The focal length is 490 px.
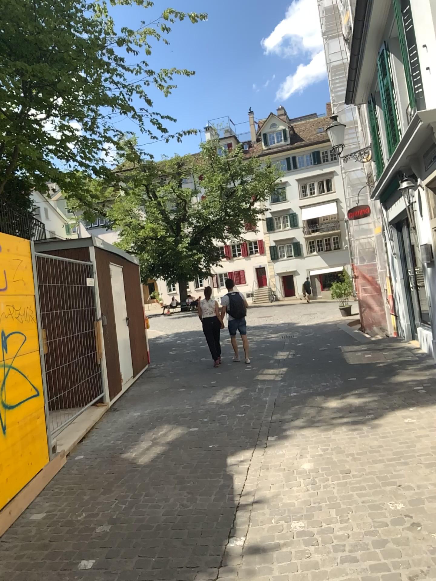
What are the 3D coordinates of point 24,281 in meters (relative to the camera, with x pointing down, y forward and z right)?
(-0.06, 4.05, -1.61)

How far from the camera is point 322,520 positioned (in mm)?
2932

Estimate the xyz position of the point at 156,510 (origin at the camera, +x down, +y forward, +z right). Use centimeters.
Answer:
(156, 344, -44)

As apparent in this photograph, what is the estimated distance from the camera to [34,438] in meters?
4.04

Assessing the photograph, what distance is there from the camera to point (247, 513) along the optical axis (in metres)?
3.20

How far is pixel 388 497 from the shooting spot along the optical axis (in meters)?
3.06

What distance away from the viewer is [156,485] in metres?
3.88

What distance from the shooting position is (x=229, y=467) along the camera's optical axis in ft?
13.3

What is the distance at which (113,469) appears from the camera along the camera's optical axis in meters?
4.34

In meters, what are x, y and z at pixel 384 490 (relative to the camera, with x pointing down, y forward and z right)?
(1.31, 3.17, 1.07)

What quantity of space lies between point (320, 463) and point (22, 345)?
254cm

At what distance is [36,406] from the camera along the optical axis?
13.5ft

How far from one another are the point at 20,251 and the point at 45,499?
2.00 m

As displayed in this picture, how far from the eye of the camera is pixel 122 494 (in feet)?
12.4
